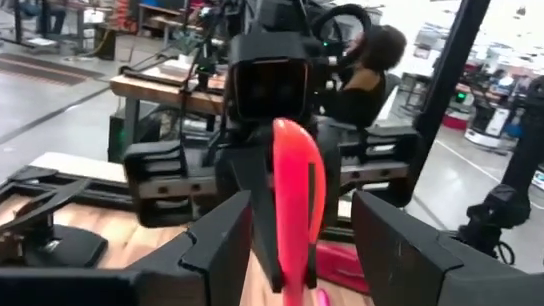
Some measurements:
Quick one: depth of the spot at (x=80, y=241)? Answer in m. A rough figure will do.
0.50 m.
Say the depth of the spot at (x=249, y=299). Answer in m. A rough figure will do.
0.49 m.
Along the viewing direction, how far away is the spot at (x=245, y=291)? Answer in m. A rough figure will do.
0.50 m.
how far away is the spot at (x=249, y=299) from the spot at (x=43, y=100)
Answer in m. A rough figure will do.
3.89 m.
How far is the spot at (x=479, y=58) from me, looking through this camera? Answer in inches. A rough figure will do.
184 in.
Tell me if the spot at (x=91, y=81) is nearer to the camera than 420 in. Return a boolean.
True
